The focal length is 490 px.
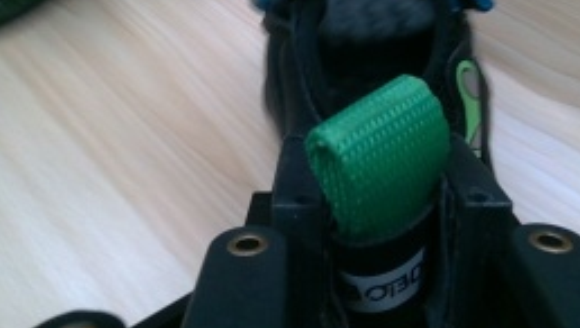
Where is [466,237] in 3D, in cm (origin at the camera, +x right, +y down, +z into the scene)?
(2.8, 1.1, 7.6)

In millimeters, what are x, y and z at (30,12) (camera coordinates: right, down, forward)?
(-136, -80, 262)

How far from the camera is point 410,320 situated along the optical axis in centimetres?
9.3

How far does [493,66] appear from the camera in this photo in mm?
199

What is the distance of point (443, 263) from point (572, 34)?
16.8 cm

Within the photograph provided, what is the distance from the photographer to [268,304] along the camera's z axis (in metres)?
0.059

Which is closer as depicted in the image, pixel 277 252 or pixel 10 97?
pixel 277 252

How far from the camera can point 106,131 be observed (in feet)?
0.717

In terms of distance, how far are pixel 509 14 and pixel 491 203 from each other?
0.168 meters

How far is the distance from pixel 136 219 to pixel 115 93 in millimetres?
64

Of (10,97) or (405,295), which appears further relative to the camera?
(10,97)

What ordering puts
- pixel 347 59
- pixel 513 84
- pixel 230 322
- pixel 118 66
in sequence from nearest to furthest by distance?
pixel 230 322 → pixel 347 59 → pixel 513 84 → pixel 118 66

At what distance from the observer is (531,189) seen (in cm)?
17.4

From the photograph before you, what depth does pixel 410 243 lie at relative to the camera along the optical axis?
8.5 cm

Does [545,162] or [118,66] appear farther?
[118,66]

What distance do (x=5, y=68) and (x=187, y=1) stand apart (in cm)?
9.4

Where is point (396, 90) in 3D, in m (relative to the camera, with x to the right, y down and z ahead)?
(0.019, -0.013, 0.085)

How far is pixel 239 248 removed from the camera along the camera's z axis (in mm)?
72

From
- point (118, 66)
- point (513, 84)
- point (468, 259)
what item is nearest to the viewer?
point (468, 259)

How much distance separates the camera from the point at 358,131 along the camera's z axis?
79 mm

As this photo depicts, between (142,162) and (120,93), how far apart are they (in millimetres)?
40

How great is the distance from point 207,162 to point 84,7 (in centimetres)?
12.2

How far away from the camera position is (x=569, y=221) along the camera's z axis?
0.547 ft
